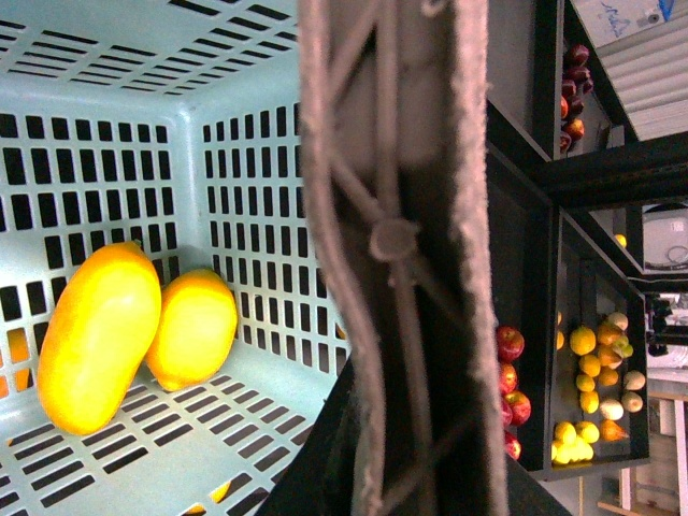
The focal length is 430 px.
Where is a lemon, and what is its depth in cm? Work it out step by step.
Location: (195, 328)
Edge pixels: (179, 389), (210, 270)
Size in pixels = sqrt((210 - 179)^2 + (389 - 270)^2) = 123 px
Actual size ≈ 8.8 cm
Depth = focal length * actual size / size in pixels = 430 * 8.8 / 123 = 30.8 cm
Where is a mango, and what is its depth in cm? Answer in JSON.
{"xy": [100, 337], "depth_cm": 24.7}
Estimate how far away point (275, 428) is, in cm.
27.0
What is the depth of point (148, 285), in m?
0.27
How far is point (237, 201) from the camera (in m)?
0.31
